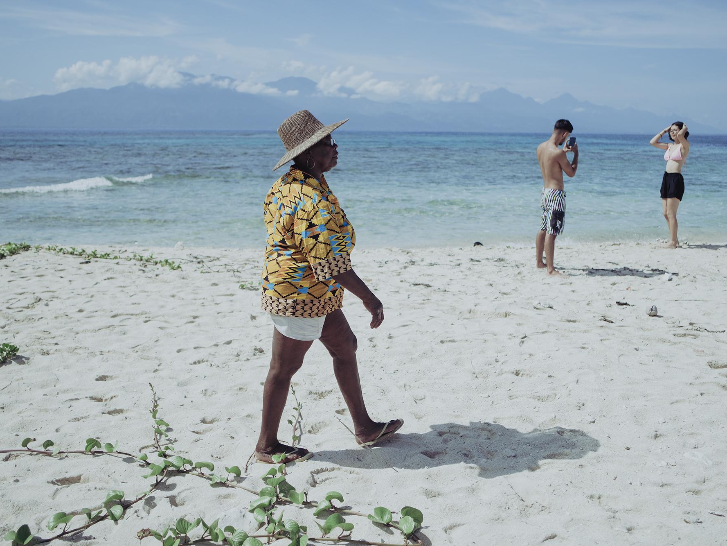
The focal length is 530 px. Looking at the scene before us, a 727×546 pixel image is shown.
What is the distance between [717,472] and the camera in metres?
2.68

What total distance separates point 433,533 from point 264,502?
78cm

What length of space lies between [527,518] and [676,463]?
3.28 feet

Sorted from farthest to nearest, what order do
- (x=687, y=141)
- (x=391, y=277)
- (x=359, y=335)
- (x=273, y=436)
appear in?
(x=687, y=141) → (x=391, y=277) → (x=359, y=335) → (x=273, y=436)

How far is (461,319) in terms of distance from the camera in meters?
5.21

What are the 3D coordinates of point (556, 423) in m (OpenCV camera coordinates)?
(1.21, 0.95, 3.29)

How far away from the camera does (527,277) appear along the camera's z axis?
7.10 metres

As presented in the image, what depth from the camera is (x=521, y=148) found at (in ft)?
177

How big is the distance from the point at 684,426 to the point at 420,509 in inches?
70.0

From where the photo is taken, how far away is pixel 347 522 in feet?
7.58

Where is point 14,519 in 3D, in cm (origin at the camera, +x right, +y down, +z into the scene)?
(-158, 111, 241)

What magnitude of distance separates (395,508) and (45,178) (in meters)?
24.1

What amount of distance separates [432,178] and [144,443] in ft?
69.5

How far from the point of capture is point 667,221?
9107 mm

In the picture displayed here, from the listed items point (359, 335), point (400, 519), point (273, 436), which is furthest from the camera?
point (359, 335)

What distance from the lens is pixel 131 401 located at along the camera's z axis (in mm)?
3676

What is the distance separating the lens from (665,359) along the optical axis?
407cm

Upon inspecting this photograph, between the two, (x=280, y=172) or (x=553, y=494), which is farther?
(x=280, y=172)

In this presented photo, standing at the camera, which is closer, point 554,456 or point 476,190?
point 554,456

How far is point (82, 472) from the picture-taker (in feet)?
9.21

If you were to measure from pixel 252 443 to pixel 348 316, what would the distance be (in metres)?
2.46

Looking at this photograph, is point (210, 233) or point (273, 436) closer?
point (273, 436)

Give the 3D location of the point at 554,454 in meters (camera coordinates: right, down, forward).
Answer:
(1.08, 1.03, 2.95)
